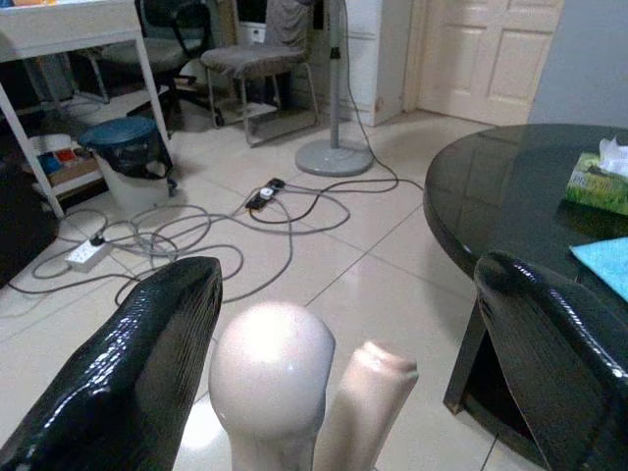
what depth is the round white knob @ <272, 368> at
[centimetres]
8.7 centimetres

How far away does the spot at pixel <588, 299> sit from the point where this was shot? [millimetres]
71 millimetres

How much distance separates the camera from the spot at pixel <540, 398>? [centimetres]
7.6 centimetres

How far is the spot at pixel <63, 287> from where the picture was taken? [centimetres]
120.0 centimetres

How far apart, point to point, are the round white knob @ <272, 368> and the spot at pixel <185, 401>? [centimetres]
1.9 centimetres

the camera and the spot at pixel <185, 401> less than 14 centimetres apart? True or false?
true

